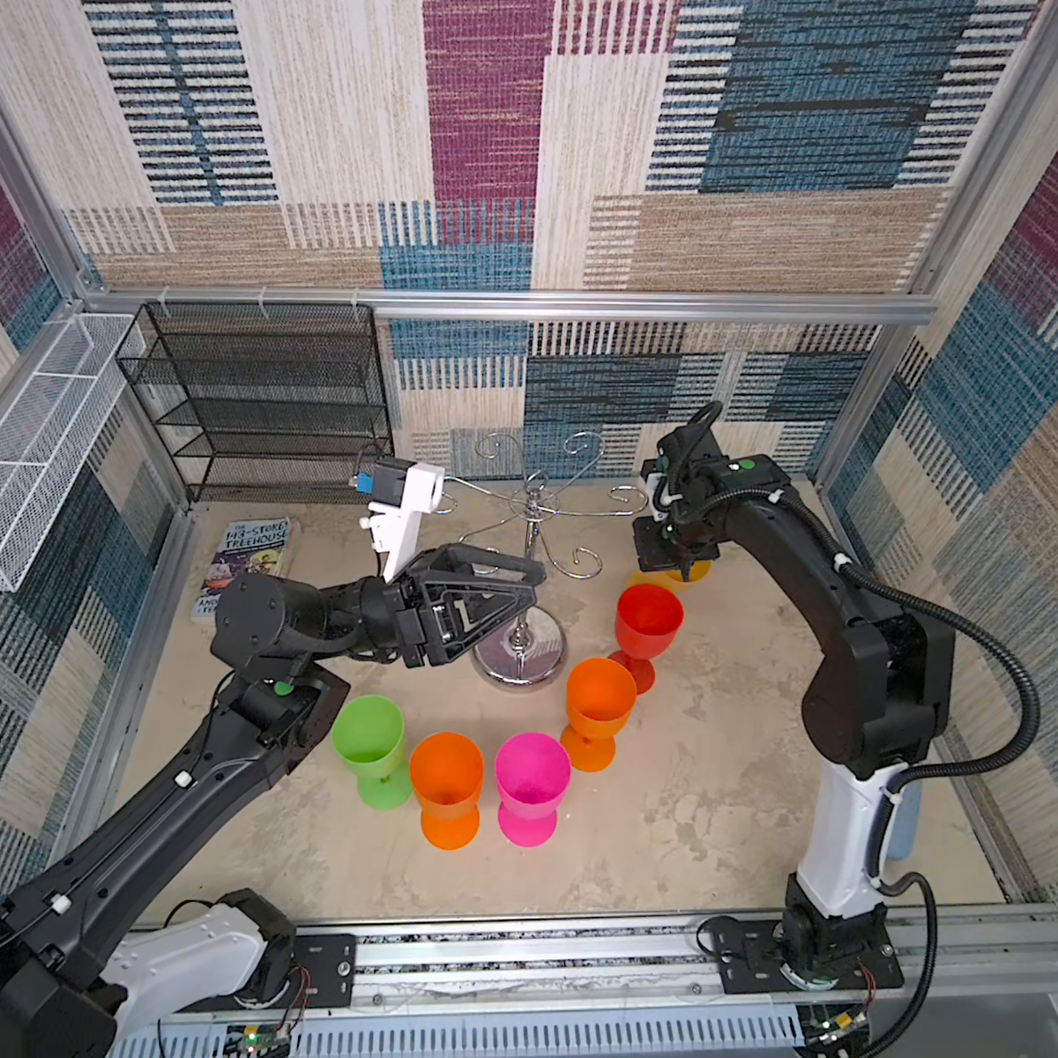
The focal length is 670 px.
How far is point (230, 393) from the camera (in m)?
1.117
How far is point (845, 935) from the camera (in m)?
0.653
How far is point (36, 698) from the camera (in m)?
0.858
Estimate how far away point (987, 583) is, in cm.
88.2
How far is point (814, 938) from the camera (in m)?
0.667
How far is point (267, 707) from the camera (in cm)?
51.3
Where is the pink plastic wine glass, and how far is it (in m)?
(531, 778), 0.797 m
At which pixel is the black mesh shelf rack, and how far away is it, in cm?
(288, 401), 112.4 cm
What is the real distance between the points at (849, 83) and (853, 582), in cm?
62.2
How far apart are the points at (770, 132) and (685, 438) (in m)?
0.413
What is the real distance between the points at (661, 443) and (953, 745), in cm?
63.7
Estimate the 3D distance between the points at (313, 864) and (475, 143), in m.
0.909
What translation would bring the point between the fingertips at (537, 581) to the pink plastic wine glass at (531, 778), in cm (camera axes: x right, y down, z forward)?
1.9, 24.9, 30.0
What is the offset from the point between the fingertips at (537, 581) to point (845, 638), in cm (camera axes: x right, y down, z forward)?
24.1, 4.5, 2.2
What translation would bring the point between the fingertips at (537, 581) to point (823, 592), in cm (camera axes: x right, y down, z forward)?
24.8, 1.3, 6.9
